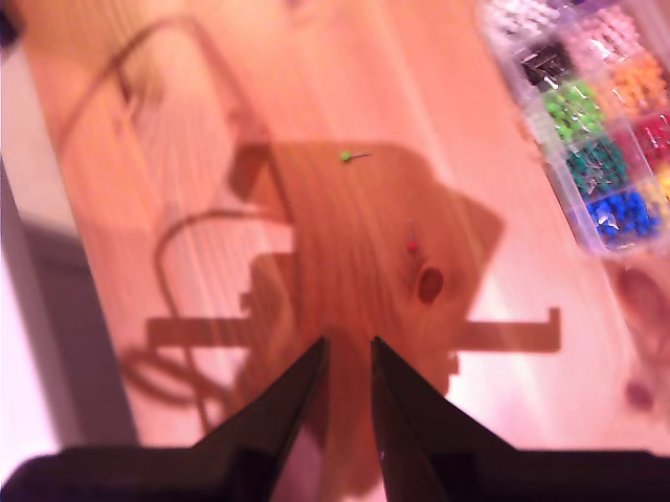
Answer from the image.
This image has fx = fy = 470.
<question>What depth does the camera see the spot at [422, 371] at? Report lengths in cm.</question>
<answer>Estimated at 21.5cm.</answer>
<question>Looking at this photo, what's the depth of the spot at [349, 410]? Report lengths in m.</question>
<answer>Roughly 0.216m.</answer>
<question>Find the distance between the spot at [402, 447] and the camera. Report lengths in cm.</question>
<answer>That's 9.2cm.</answer>
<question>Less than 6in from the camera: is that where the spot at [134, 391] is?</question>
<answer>No</answer>
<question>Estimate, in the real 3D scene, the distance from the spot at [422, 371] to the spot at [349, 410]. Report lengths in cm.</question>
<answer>roughly 3.8cm</answer>
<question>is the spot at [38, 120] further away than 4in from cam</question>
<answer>Yes</answer>
